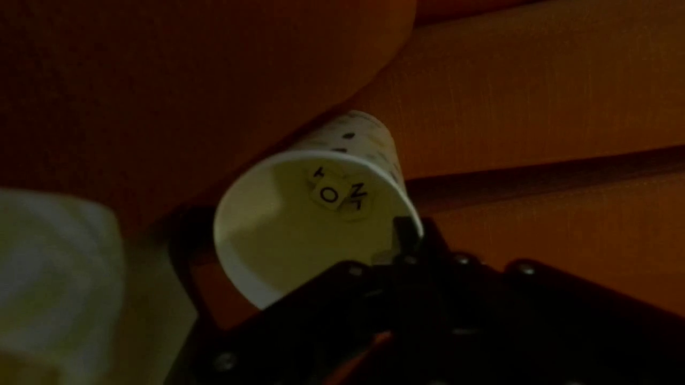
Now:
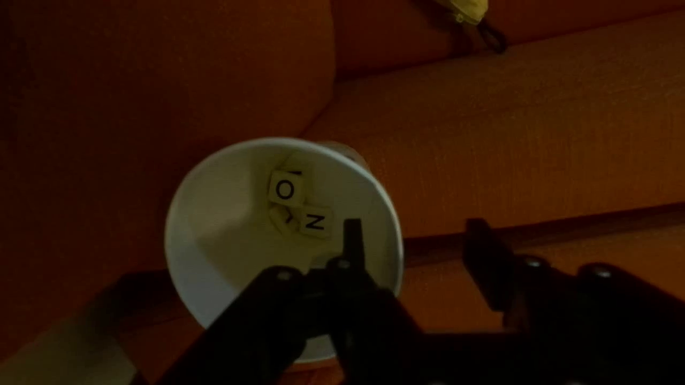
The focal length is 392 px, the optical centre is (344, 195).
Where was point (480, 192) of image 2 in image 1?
[590, 114]
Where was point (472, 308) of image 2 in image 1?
[564, 244]
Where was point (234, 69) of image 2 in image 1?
out of view
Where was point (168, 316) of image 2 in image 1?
hidden
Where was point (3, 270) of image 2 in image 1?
[198, 94]
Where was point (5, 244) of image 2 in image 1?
[203, 64]
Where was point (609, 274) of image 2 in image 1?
on the gripper
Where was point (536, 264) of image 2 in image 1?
on the gripper
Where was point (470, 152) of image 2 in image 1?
[585, 68]
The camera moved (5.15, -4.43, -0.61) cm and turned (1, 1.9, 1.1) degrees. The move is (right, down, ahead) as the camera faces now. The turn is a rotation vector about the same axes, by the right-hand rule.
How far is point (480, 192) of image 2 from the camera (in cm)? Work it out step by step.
Match in image 1: (590, 114)
Lens distortion: small
Without the rotation = (590, 114) rotated by (-1, -1.9, -1.1) degrees = (570, 118)
Shift in x = 570 − 480 = 90 px
Pixels from centre = 570 − 344 = 226 px
Depth = (focal length × move right − pixels from centre × move ahead) ÷ shift = (392 × 5.15 − 226 × (-0.61)) ÷ 90 = (2018.8 − (-137.86)) ÷ 90 = 2156.66 ÷ 90 = 24.0 cm
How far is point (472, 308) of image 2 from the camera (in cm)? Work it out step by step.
Match in image 1: (564, 244)
Lens distortion: small
Without the rotation = (564, 244) rotated by (-1, -1.9, -1.1) degrees = (549, 246)
Shift in x = 549 − 472 = 77 px
Pixels from centre = 549 − 344 = 205 px
Depth = (focal length × move right − pixels from centre × move ahead) ÷ shift = (392 × 5.15 − 205 × (-0.61)) ÷ 77 = (2018.8 − (-125.05)) ÷ 77 = 2143.85 ÷ 77 = 27.8 cm
